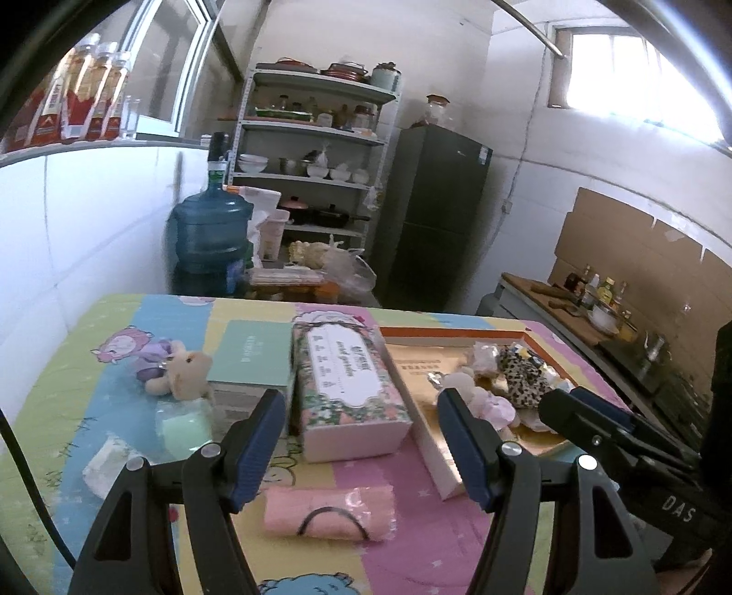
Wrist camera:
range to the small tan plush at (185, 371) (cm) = 22.2
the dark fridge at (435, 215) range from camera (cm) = 179.5
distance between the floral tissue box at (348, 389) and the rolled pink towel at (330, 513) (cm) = 9.8
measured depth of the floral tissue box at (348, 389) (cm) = 21.7
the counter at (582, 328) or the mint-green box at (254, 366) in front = mint-green box
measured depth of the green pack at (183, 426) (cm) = 16.7
